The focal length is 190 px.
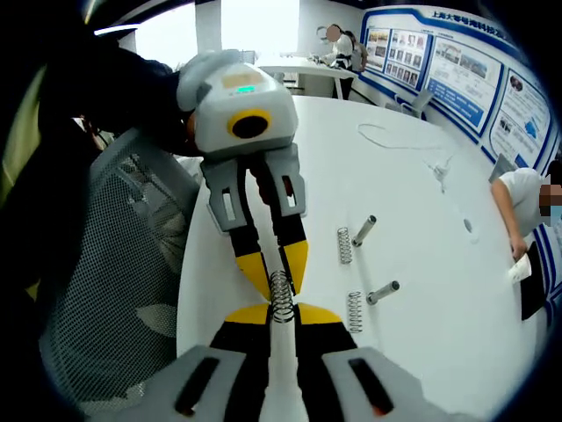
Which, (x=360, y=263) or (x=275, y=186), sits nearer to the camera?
(x=275, y=186)

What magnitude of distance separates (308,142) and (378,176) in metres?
0.182

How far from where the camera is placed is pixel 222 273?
0.728 feet

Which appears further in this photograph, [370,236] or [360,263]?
[370,236]

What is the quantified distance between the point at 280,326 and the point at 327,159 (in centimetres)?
32.9

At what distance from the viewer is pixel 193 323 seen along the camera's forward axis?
17.8 cm

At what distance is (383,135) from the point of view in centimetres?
48.9

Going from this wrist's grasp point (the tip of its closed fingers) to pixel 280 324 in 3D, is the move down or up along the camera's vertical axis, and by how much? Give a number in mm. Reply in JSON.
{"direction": "down", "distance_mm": 62}

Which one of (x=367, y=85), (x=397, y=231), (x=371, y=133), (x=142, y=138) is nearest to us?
(x=142, y=138)

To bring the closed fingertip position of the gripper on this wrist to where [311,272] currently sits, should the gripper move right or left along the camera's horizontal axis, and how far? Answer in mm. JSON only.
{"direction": "right", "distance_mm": 31}

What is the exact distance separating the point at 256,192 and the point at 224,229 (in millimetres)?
178

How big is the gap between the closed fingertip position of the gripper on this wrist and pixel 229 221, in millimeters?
76

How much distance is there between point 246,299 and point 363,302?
14.7 cm

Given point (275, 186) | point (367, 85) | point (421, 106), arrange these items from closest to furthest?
point (275, 186) < point (421, 106) < point (367, 85)

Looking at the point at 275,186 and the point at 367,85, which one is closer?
the point at 275,186

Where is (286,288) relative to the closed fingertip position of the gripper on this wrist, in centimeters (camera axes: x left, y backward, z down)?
(0.2, -1.2, -0.6)

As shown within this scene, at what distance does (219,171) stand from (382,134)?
55.5 cm

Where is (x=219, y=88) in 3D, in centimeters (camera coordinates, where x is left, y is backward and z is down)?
(3.9, -8.7, -7.8)

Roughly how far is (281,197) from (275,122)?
0.195 ft

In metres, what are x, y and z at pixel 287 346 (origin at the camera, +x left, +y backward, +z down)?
(-0.004, -0.171, 0.146)

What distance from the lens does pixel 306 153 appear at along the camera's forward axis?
387 millimetres

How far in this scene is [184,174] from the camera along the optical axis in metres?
0.286

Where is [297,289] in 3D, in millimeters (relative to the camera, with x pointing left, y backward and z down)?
(-11, -146, 61)

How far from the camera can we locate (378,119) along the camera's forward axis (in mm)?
584

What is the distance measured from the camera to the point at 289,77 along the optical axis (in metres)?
3.498

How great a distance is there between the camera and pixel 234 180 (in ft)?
0.471

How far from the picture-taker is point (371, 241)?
0.850 feet
